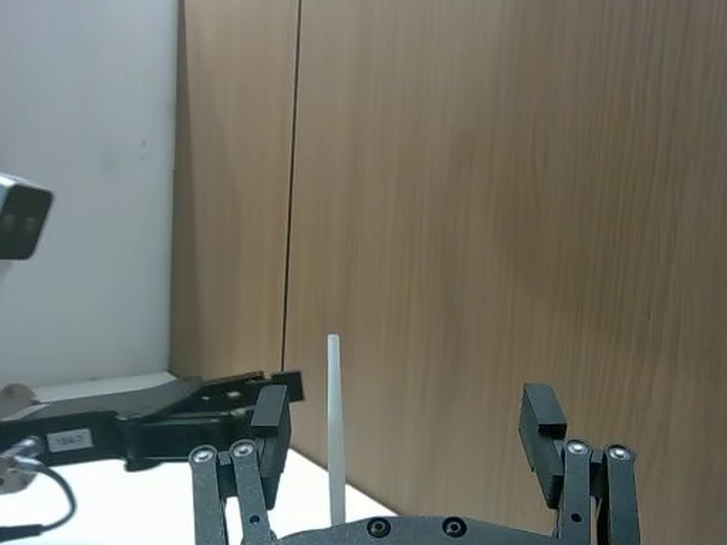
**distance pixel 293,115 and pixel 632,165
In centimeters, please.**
roughly 39.2 cm

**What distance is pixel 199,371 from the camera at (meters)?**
roughly 0.846 m

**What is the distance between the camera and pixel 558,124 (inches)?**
roughly 15.3 in

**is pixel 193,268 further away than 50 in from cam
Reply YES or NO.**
NO

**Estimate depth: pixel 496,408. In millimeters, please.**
roughly 437 mm

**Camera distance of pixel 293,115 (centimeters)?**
roughly 63.3 cm

